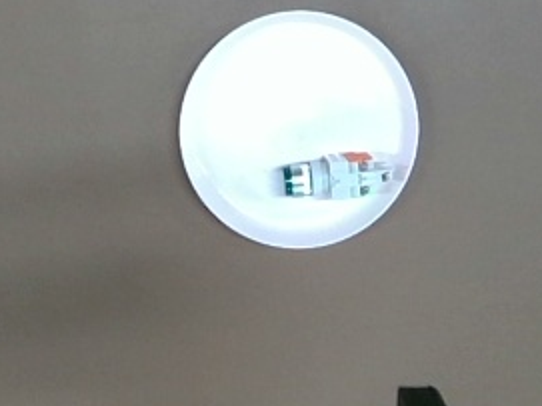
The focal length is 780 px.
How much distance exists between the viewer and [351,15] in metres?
0.598

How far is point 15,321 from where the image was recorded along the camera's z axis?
0.631 m

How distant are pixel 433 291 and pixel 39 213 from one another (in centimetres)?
32.4

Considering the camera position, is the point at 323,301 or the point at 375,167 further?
the point at 323,301

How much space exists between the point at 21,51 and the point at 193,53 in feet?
0.443

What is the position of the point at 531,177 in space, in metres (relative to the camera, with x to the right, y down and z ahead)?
(0.207, -0.022, 0.634)

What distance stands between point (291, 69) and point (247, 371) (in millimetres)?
249

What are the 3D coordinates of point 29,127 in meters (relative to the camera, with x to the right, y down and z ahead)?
(-0.192, -0.060, 0.600)

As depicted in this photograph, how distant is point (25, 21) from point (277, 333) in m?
0.321

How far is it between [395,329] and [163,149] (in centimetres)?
23.9

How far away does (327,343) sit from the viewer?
651mm

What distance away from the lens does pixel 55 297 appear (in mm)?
629

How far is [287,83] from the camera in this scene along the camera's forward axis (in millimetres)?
603

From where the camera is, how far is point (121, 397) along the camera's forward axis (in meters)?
0.650

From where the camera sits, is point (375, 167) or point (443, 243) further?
point (443, 243)

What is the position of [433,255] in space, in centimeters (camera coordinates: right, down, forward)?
(13.0, 4.0, 64.2)

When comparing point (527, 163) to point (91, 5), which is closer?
point (91, 5)

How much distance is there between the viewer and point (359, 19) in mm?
599

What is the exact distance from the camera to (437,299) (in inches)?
25.57

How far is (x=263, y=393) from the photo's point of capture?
65.7 centimetres

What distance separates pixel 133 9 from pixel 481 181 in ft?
1.010
